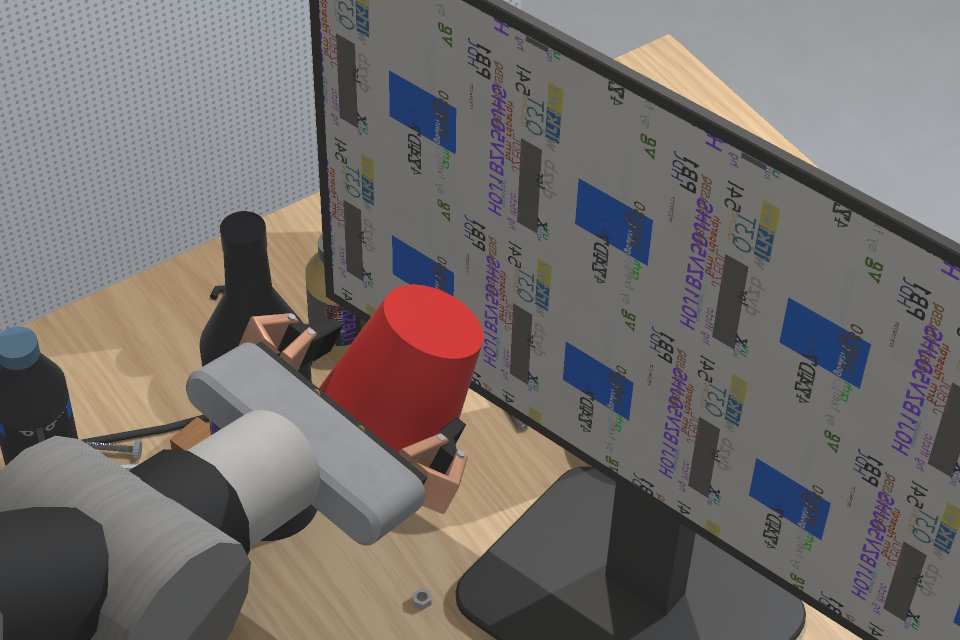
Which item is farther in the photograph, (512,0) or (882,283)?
(512,0)

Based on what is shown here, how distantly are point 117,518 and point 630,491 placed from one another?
1.713 feet

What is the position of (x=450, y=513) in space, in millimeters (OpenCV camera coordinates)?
(-23, 148, 1540)

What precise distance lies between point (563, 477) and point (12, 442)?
1.363 ft

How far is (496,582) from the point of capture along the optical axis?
1.487 meters

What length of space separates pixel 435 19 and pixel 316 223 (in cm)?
55.1

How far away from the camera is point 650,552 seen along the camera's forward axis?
1432mm

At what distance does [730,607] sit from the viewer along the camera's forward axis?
1477 millimetres

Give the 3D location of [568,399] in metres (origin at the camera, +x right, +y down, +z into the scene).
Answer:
(0.060, 0.054, 1.364)

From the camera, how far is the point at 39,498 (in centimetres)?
96.7

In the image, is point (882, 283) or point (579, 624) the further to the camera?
point (579, 624)

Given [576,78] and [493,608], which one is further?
[493,608]

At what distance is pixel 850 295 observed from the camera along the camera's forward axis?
3.659 feet

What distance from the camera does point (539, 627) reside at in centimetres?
146.2

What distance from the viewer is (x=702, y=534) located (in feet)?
4.450

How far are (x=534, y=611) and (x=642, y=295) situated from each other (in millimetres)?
330

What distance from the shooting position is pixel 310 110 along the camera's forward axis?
2.080 metres
